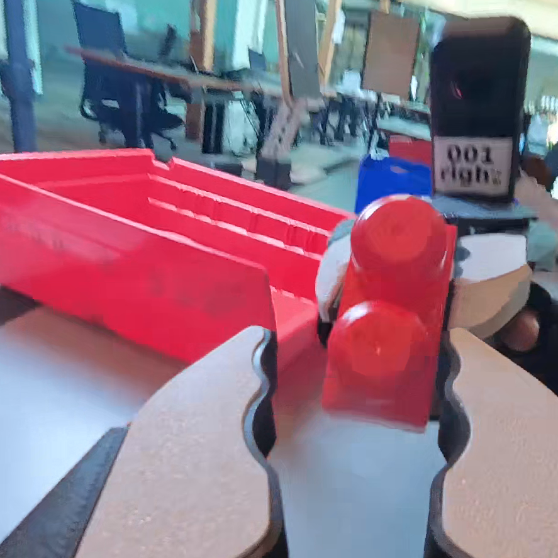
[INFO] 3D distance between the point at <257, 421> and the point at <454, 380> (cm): 4.1
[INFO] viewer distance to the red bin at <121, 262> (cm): 40.0
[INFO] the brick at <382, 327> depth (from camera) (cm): 12.6
